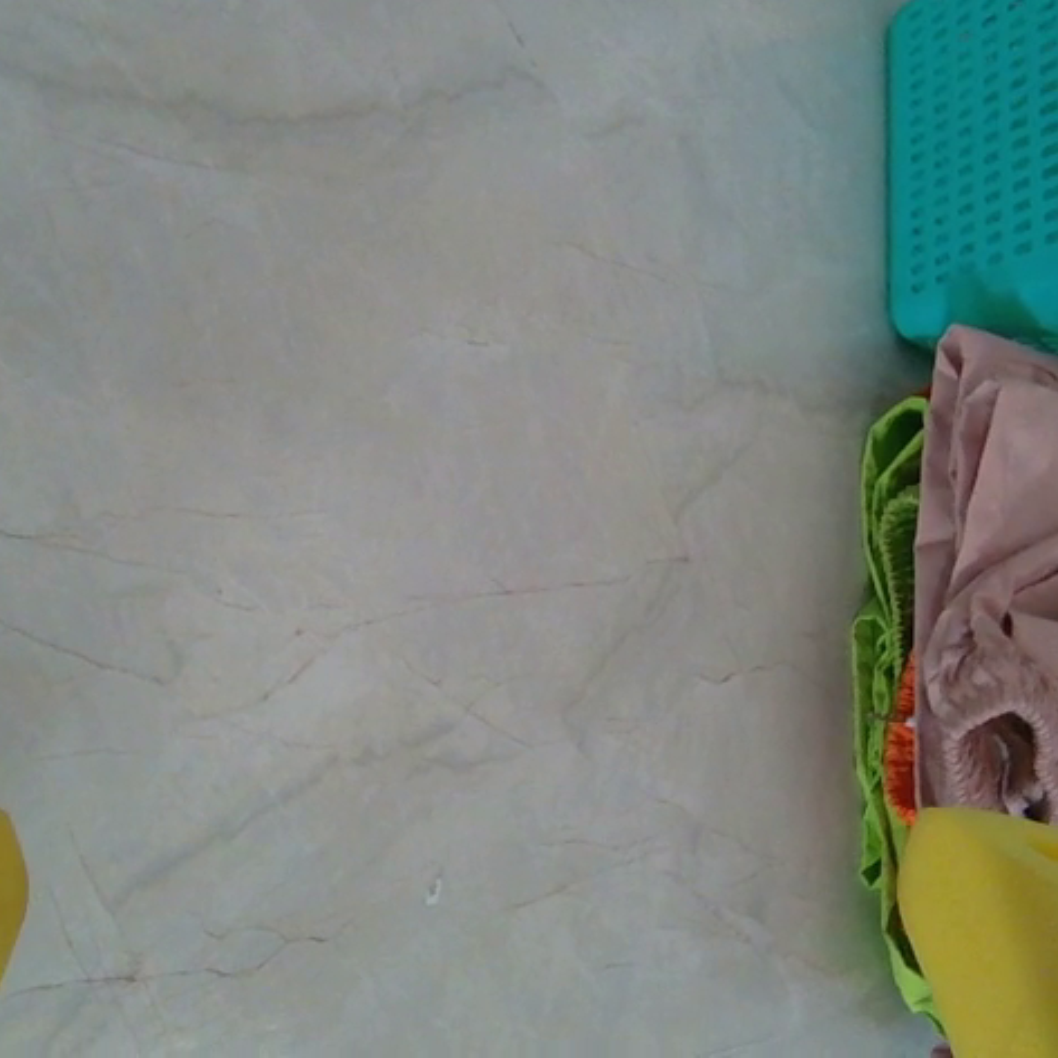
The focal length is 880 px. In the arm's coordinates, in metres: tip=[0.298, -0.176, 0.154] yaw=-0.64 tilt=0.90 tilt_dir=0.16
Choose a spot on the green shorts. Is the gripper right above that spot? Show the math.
Green shorts: pixel (880, 656)
Spot straight below the gripper: (54, 751)
Offset right in the image ≈ 0.374 m
Offset up in the image ≈ 0.018 m
Image right, in the arm's axes = (cos(yaw), sin(yaw)) = (cos(-0.64), sin(-0.64)) = (0.802, -0.597)
Image up, in the arm's axes = (-sin(yaw), cos(yaw)) = (0.597, 0.802)
Move = offset right · image right + offset up · image up = 0.374 · (0.802, -0.597) + 0.018 · (0.597, 0.802) = (0.311, -0.209) m
Goal = tip + move = (0.298, -0.176) + (0.311, -0.209) = (0.609, -0.385) m
Length of the move = √(0.311² + (-0.209)²) = 0.375 m
Lined up (within 0.02 m)? 0.375 ≥ 0.02, so no
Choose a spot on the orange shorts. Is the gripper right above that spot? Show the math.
Orange shorts: pixel (902, 759)
Spot straight below the gripper: (54, 751)
Offset right in the image ≈ 0.350 m
Offset up in the image ≈ -0.028 m
Image right, in the arm's axes = (cos(yaw), sin(yaw)) = (cos(-0.64), sin(-0.64)) = (0.802, -0.597)
Image up, in the arm's axes = (-sin(yaw), cos(yaw)) = (0.597, 0.802)
Move = offset right · image right + offset up · image up = 0.350 · (0.802, -0.597) + (-0.028) · (0.597, 0.802) = (0.264, -0.231) m
Goal = tip + move = (0.298, -0.176) + (0.264, -0.231) = (0.562, -0.407) m
Length of the move = √(0.264² + (-0.231)²) = 0.351 m
Lined up (within 0.02 m)? 0.351 ≥ 0.02, so no
